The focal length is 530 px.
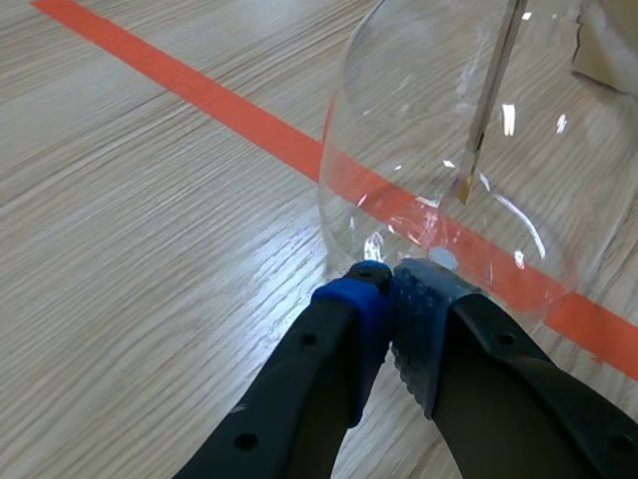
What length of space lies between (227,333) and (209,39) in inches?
7.40

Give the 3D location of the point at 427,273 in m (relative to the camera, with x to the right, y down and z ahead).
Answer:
(0.029, 0.009, 0.137)

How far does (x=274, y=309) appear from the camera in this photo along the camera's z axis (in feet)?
0.58

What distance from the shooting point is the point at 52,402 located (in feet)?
0.52

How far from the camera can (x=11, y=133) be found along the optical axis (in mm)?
242

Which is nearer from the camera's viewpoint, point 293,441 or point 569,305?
point 293,441

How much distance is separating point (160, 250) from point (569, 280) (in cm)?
15.1

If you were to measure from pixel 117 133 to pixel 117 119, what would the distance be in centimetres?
1.1

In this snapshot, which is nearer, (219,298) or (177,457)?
(177,457)

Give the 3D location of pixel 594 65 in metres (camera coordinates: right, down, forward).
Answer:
(0.144, -0.091, 0.267)

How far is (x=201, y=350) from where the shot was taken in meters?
0.17

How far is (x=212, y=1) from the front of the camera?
32.3 cm

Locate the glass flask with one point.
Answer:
(493,132)

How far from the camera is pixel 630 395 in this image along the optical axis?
0.15 metres

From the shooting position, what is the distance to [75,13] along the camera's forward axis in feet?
1.03

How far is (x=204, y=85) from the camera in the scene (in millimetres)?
265

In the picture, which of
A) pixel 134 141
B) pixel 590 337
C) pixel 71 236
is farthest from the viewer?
pixel 134 141

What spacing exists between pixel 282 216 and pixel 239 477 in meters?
0.14
